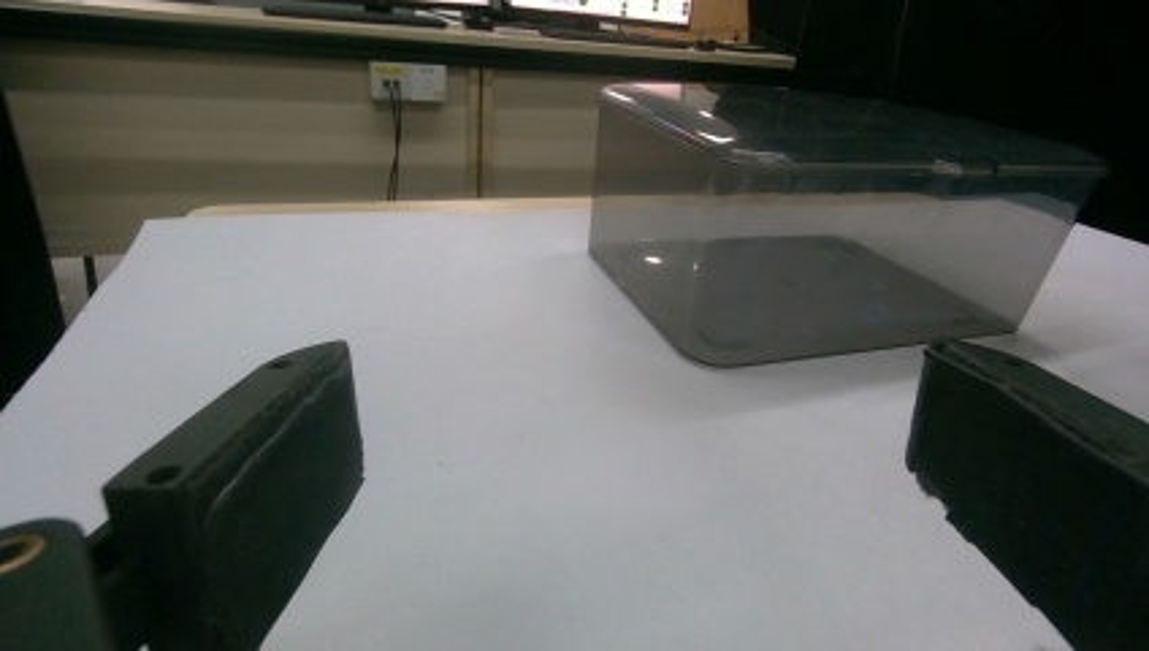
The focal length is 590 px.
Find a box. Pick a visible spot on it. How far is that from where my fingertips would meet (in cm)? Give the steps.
Where the fingertips would meet: at (625, 365), depth ~ 11.4 cm
Box: at (827, 237), depth ~ 25.7 cm
Ahead = object depth - fingertip depth = 25.7 - 11.4 = 14.3 cm
Right of the fingertips ~ 10.1 cm
Down from the fingertips ~ -4.6 cm
Total distance = sqrt(ahead**2 + right**2 + down**2) = sqrt(14.3**2 + 10.1**2 + (-4.6)**2) = 18.1 cm
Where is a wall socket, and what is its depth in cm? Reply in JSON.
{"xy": [407, 82], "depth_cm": 133.7}
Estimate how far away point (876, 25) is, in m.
1.341
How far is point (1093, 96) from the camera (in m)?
1.085
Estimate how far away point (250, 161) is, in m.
1.324
